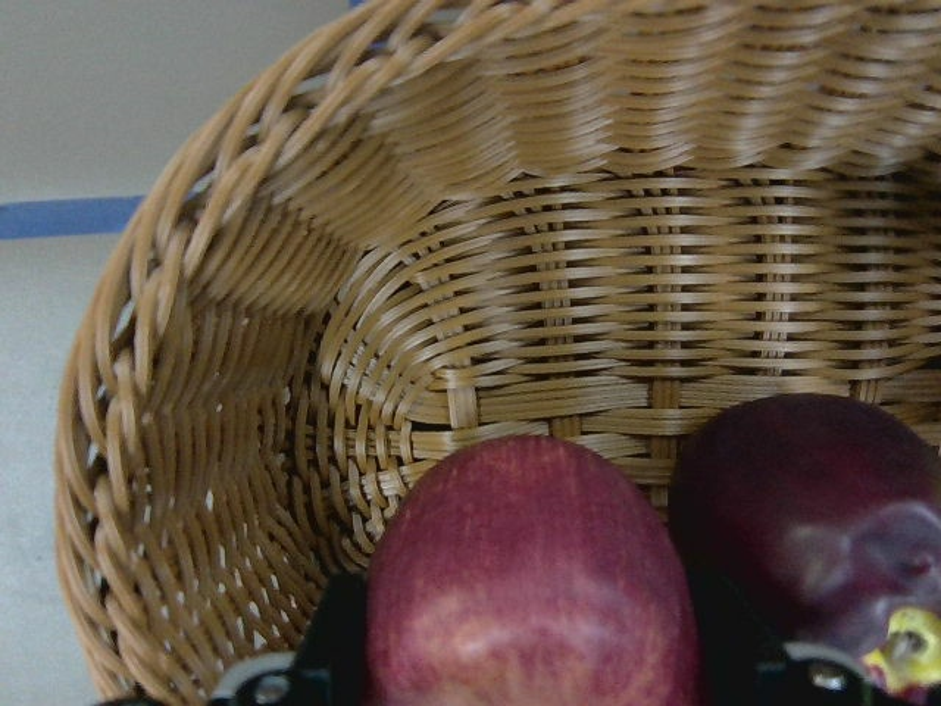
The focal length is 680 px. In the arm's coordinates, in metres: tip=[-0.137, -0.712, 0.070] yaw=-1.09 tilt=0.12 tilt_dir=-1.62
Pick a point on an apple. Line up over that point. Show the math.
Apple: at (527, 581)
Spot straight below the gripper: (494, 510)
Offset right in the picture ≈ -0.005 m (as if seen from straight overhead; perspective puts the point's pixel right of the landing spot)
Offset up in the picture ≈ 0.026 m (as if seen from straight overhead; perspective puts the point's pixel below the landing spot)
Picture right, in the arm's axes = (cos(yaw), sin(yaw)) = (cos(-1.09), sin(-1.09)) = (0.462, -0.887)
Picture up, in the arm's axes = (-sin(yaw), cos(yaw)) = (0.887, 0.462)
Move = offset right · picture right + offset up · picture up = -0.005 · (0.462, -0.887) + 0.026 · (0.887, 0.462) = (0.021, 0.016) m
New position = tip + move = (-0.137, -0.712) + (0.021, 0.016) = (-0.116, -0.696) m
Distance to move = √(0.021² + 0.016²) = 0.026 m
Lined up already (within 0.02 m)? 0.026 ≥ 0.02, so no
